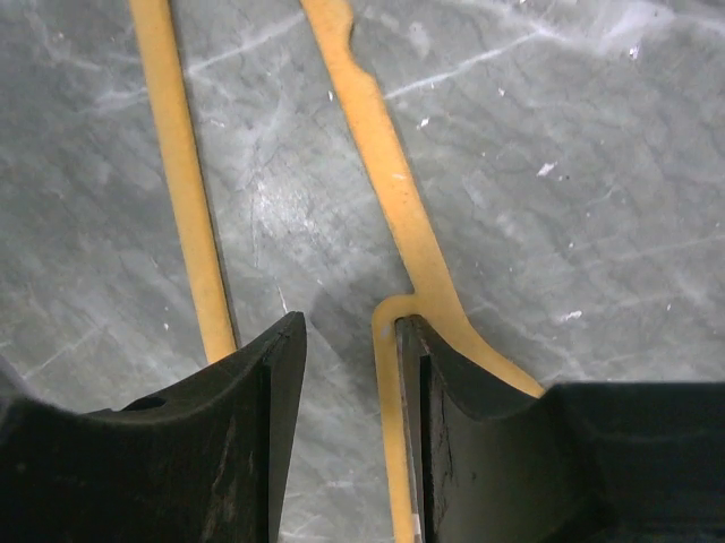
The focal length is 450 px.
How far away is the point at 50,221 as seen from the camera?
0.17 meters

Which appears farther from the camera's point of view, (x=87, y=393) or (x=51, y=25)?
(x=87, y=393)

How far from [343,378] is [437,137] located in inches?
3.57

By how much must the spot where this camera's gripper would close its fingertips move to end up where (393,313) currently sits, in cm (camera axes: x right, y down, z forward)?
(1.1, -0.1, 0.3)

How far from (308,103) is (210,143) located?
0.04 meters

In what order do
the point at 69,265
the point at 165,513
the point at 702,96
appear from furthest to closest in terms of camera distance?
the point at 69,265 > the point at 702,96 > the point at 165,513

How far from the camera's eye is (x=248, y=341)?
0.17m

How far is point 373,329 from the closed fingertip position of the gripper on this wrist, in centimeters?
0.9

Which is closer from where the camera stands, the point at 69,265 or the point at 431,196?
the point at 431,196

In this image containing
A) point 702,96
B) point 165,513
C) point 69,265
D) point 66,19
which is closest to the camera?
point 165,513

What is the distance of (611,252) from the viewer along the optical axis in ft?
0.44

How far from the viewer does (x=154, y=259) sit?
0.17 meters

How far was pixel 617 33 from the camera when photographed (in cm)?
11.7

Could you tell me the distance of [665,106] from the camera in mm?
120

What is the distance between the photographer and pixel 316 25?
5.13 inches

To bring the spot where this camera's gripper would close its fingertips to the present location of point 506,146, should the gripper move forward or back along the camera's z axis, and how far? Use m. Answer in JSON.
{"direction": "back", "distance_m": 0.019}

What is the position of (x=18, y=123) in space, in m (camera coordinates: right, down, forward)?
(-0.128, -0.053, 0.160)

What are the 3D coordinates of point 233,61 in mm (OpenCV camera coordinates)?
(-43, -65, 139)

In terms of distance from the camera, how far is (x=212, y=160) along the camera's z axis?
15.0 cm

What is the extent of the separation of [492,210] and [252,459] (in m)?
0.10

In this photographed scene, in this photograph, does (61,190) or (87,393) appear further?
(87,393)

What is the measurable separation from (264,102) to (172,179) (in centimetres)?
4.3

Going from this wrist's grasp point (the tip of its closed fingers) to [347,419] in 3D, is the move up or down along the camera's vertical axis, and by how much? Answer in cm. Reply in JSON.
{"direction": "down", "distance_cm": 4.1}

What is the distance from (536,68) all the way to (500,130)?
19 millimetres

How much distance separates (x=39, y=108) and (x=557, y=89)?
0.570ft

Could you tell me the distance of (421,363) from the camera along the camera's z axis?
9.9 centimetres

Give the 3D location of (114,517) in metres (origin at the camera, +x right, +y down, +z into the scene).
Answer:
(-0.027, 0.026, 0.046)
